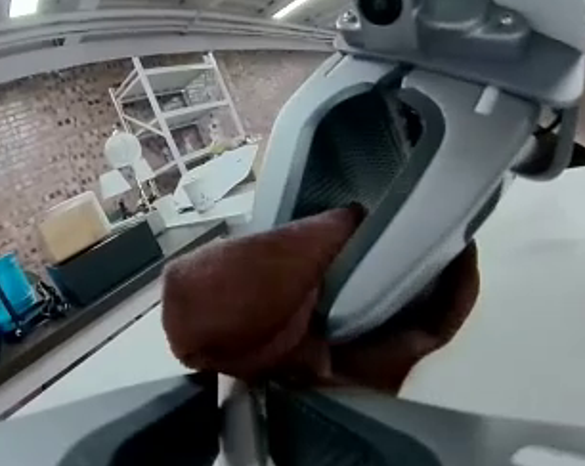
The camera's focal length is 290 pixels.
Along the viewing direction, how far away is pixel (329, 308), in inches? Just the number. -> 4.1
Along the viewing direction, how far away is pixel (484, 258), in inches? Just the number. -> 8.5
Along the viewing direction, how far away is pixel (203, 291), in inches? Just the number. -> 3.6
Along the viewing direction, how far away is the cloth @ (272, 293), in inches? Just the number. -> 3.9
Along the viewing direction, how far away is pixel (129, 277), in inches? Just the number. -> 18.7
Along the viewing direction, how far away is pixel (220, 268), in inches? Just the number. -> 3.8
